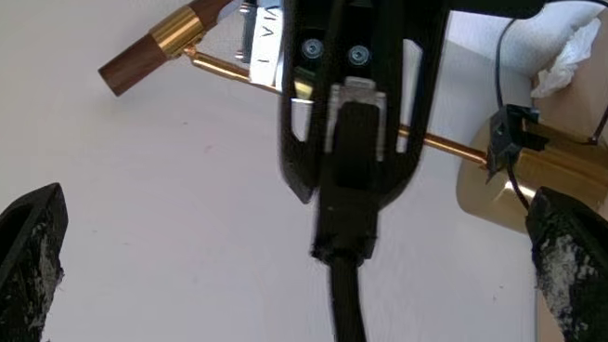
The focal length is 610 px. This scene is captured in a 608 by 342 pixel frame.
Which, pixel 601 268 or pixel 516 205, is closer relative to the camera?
pixel 601 268

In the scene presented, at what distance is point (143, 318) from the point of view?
1.731ft

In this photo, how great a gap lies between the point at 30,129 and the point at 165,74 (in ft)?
0.547

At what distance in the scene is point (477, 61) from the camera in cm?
86.2

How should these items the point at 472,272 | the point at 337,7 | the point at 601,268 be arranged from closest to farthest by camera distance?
the point at 601,268
the point at 337,7
the point at 472,272

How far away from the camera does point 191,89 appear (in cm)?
69.1

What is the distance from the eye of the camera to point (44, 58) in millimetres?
644

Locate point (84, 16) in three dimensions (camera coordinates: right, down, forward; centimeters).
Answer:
(-25.3, -17.6, 69.0)

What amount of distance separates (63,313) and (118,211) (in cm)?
11.6

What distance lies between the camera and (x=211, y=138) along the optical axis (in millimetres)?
662

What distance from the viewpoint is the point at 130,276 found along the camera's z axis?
21.47 inches

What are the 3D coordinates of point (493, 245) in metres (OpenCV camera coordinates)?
(0.210, 0.086, 0.700)

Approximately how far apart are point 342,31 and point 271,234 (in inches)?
18.82

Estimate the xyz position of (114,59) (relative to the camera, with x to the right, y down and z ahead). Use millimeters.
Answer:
(-200, -117, 631)

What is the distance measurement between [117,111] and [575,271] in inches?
23.79

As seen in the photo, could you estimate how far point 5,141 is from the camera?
577mm

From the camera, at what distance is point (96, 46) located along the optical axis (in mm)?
673

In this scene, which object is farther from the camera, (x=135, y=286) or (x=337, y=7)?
(x=135, y=286)

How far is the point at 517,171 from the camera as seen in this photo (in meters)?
0.617

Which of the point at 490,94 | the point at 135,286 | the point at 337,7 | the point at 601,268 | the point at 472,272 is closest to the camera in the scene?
the point at 601,268

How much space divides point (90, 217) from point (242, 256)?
15.3cm

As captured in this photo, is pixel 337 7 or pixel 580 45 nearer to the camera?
pixel 337 7

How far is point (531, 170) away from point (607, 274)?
1.853 ft
